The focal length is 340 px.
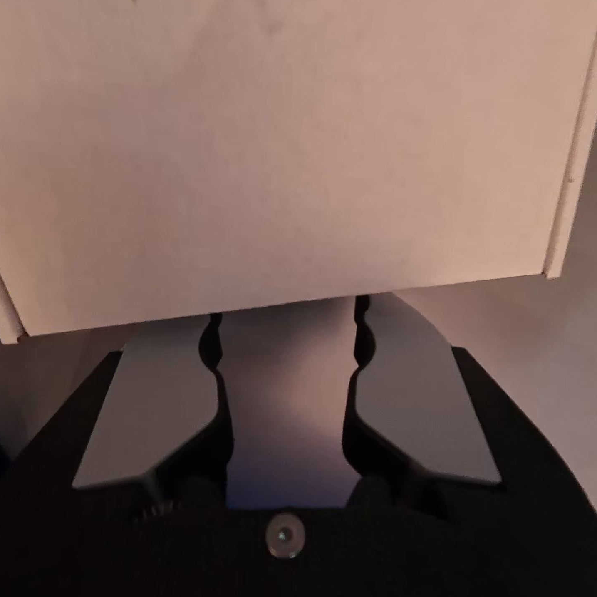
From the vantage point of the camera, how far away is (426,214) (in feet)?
0.28

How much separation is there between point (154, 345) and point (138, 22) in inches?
2.84

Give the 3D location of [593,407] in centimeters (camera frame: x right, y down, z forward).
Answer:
(16.9, 6.3, 19.7)

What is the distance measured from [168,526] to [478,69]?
0.10 metres

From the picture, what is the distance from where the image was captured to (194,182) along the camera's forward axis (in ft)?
0.25

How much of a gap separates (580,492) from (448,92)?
0.08m

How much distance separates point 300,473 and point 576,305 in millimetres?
170

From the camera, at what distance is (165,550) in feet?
0.16

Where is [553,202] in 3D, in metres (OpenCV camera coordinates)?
(0.064, -0.024, 0.087)

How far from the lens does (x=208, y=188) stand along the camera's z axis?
0.252 ft

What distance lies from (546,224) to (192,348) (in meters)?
0.10

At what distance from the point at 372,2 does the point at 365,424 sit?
3.36 inches

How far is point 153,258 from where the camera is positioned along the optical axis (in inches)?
3.22

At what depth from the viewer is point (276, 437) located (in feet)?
0.59

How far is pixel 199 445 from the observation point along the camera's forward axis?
6.7 cm

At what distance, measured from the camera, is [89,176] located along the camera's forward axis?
73mm

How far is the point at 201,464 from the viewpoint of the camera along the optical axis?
0.07 m

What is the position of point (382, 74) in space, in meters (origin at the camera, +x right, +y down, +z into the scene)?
(0.017, -0.047, 0.072)
